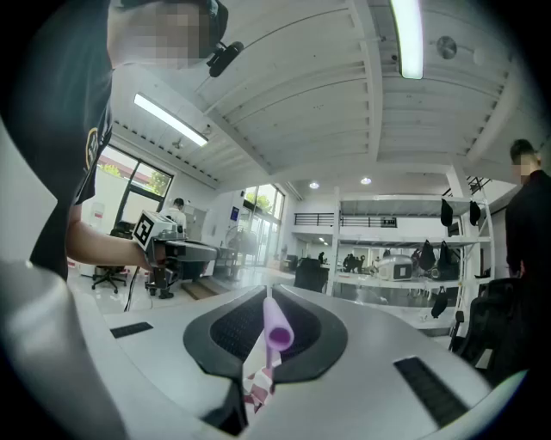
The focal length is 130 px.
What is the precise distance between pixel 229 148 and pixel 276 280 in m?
3.822

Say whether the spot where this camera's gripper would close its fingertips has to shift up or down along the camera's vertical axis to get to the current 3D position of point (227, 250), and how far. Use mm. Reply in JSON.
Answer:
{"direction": "down", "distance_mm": 881}

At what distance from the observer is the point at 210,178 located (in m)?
3.272

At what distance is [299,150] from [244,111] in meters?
1.078

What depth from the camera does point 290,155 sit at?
2.235 metres

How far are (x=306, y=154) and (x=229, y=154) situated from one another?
1.480 meters

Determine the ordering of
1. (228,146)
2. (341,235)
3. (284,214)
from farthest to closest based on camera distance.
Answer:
1. (284,214)
2. (228,146)
3. (341,235)

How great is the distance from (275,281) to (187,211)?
311.0cm

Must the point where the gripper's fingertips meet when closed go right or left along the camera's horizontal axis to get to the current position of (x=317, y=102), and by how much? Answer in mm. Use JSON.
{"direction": "right", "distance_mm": 502}

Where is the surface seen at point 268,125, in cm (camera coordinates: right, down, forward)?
(-10.6, -136.3, 163.7)

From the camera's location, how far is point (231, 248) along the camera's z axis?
3776mm

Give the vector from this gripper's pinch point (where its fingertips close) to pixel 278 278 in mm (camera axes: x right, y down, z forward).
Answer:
(108, 1970, 4063)

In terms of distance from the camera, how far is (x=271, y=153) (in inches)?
88.19

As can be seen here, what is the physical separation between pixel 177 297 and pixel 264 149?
10.333ft

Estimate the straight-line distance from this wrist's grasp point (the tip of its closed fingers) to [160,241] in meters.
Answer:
0.243

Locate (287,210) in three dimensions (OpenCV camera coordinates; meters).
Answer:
(0.584, -0.460, 6.504)

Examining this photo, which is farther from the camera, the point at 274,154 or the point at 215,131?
the point at 274,154

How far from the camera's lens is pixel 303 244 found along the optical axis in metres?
7.029

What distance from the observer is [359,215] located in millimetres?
1694

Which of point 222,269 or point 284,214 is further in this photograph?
point 284,214

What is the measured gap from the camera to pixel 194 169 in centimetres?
286.3

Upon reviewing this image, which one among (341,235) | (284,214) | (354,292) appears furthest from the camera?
(284,214)

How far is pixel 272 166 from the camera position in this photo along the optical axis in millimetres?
2603

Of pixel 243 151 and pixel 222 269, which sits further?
pixel 222 269

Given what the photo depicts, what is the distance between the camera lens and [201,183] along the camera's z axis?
3.123 meters

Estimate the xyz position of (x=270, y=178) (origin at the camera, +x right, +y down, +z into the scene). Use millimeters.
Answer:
(-100, -860, 2654)

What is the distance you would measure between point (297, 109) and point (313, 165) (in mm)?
1029
